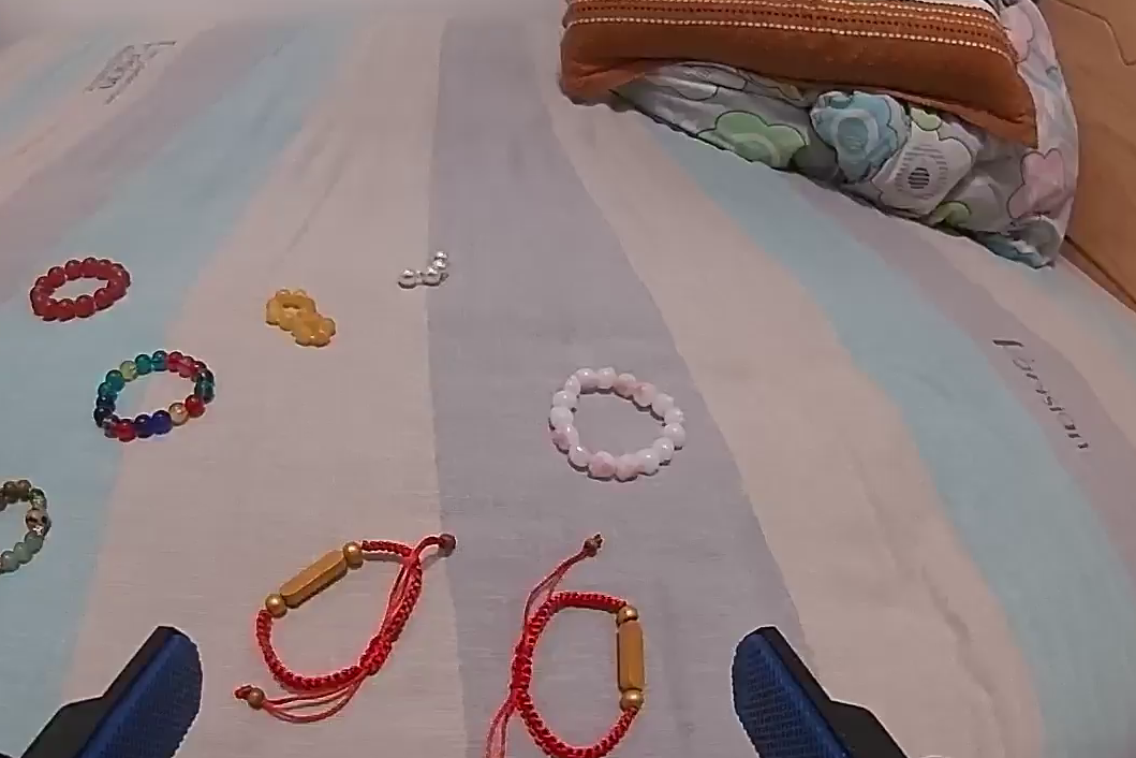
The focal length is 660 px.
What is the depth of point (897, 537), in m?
0.29
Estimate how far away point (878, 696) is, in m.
0.23
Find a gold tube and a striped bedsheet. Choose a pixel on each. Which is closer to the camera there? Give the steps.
Gold tube: pixel (334, 566), depth ~ 25.0 cm
Striped bedsheet: pixel (1001, 516), depth ~ 30.6 cm
Depths: 25.0 < 30.6
Answer: gold tube
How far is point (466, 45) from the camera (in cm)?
95.5
